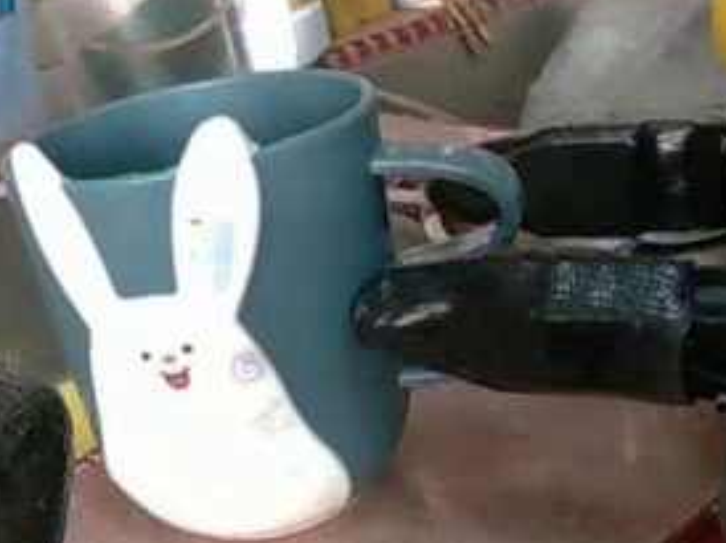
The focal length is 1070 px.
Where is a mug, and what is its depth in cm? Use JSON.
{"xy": [202, 218], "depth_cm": 20.6}
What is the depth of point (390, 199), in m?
0.25
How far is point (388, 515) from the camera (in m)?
0.26
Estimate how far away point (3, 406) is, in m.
0.09
